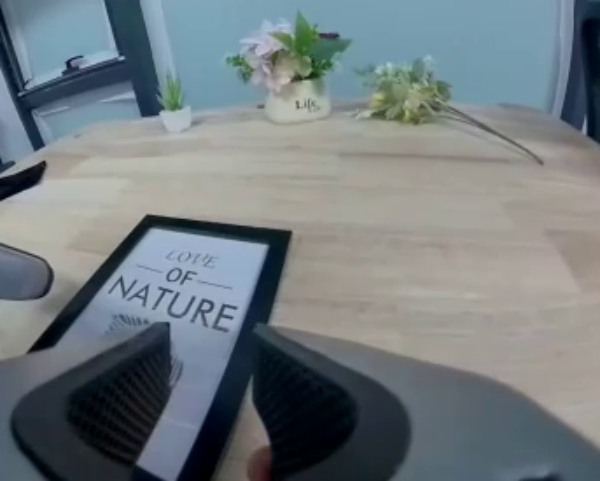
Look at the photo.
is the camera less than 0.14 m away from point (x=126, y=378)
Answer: Yes
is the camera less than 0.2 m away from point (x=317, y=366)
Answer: Yes
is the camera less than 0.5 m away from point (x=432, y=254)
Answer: Yes
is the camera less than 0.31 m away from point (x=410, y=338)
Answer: Yes
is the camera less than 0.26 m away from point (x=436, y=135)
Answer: No
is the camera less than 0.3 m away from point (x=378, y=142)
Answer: No
